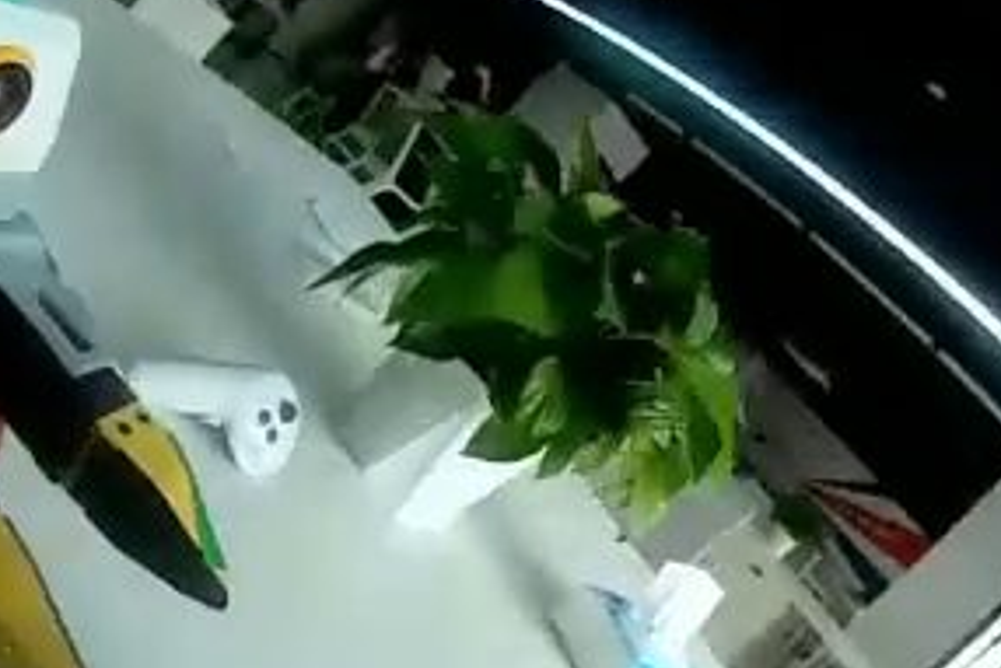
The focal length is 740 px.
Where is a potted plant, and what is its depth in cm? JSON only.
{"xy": [575, 309], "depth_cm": 43.8}
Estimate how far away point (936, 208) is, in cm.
344.9
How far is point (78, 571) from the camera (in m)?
0.279
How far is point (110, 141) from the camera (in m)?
0.649
